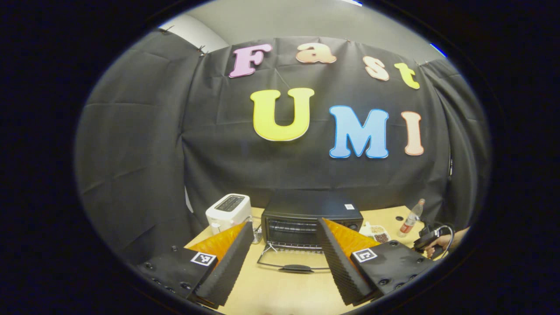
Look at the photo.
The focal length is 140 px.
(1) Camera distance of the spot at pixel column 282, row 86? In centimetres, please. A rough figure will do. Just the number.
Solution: 68
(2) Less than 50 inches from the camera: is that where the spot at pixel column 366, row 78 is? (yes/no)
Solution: yes
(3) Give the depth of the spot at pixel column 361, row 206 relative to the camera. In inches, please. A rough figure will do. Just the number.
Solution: 28
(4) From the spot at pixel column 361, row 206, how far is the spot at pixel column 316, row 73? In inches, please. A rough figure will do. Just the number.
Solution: 36
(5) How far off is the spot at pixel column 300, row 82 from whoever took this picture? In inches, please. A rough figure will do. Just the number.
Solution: 26
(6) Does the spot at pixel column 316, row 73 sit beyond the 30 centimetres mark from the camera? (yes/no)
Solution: yes
